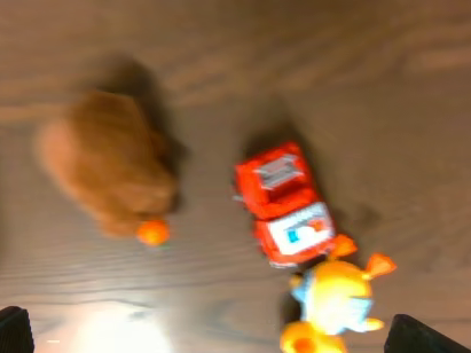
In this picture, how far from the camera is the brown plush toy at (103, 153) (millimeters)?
252 millimeters

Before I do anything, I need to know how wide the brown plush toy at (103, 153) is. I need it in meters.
0.101 meters

